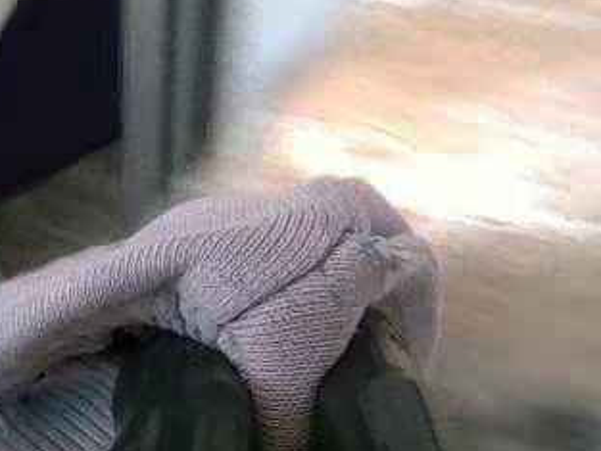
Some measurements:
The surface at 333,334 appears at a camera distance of 0.078 metres.
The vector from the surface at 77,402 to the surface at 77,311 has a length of 0.010 metres.
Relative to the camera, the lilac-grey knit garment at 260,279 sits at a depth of 0.078 metres.
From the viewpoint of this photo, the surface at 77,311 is 0.084 metres away.
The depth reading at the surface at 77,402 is 0.084 metres.
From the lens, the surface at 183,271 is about 0.081 metres away.
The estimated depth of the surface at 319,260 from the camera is 0.080 metres.
